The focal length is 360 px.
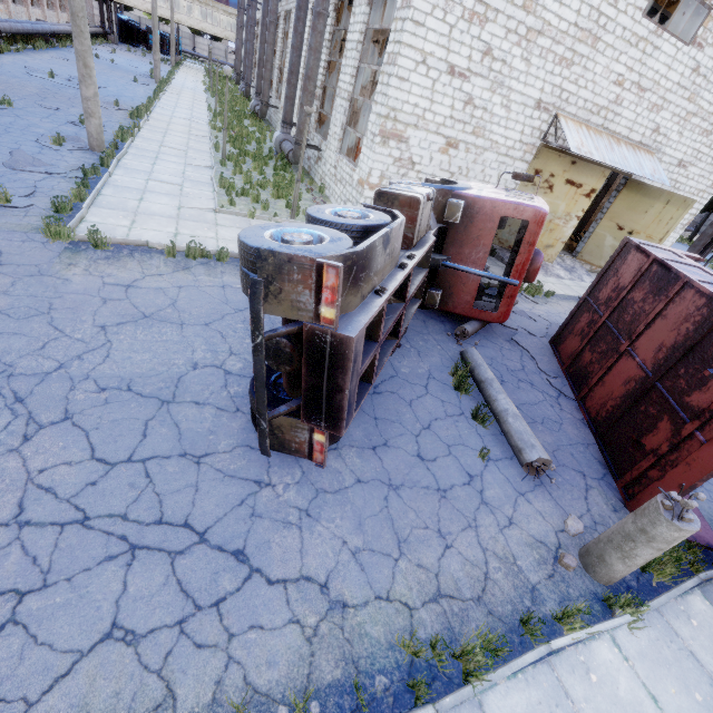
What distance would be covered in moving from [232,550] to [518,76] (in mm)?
15295

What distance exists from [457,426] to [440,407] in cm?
47

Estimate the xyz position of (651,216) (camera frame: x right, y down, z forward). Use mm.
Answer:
(13141, -6235, 15898)

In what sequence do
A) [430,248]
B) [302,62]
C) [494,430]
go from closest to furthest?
[494,430], [430,248], [302,62]

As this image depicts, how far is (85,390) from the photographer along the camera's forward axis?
4.86 meters

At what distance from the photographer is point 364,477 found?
16.3ft

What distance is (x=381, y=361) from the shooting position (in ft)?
18.6

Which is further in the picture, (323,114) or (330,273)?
(323,114)

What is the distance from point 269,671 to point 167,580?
1.25 m

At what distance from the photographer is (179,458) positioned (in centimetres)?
445

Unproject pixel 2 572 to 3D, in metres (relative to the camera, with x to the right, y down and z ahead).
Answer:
(-3.15, 1.92, 3.17)

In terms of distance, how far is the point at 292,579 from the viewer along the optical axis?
374cm

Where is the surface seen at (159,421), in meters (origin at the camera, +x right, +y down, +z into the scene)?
(-2.64, 0.87, 4.79)

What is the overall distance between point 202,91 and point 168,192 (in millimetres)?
30625

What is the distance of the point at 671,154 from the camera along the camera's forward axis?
1567 cm

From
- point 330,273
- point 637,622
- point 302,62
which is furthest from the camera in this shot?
point 302,62

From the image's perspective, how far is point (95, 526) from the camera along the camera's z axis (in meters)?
3.64

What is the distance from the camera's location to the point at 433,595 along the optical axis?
399 cm

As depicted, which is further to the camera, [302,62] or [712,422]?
[302,62]

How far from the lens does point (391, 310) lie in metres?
5.63

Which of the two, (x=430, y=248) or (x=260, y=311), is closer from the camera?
(x=260, y=311)

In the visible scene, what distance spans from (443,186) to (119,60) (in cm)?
4514

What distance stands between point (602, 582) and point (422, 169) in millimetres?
12579
